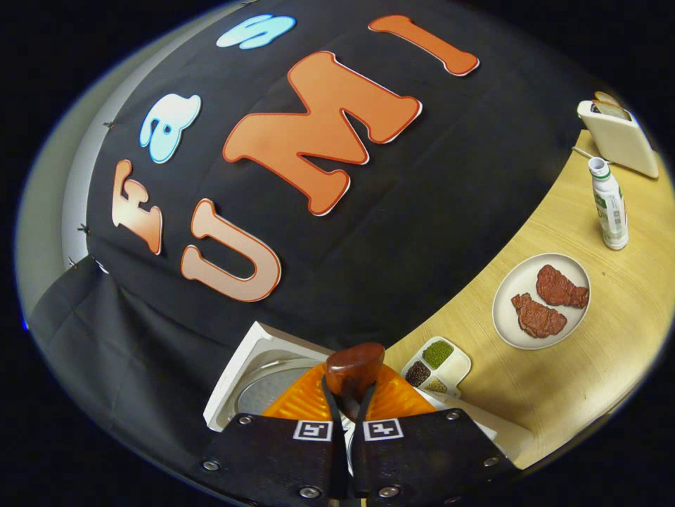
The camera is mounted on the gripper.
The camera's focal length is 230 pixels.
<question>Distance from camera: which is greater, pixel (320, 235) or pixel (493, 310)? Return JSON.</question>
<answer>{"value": "pixel (320, 235)"}</answer>
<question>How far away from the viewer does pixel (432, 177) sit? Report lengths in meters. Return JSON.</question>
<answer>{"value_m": 0.424}</answer>
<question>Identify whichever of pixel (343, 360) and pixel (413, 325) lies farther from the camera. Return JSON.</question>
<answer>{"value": "pixel (413, 325)"}</answer>
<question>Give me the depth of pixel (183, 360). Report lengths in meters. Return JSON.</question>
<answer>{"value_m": 0.564}</answer>
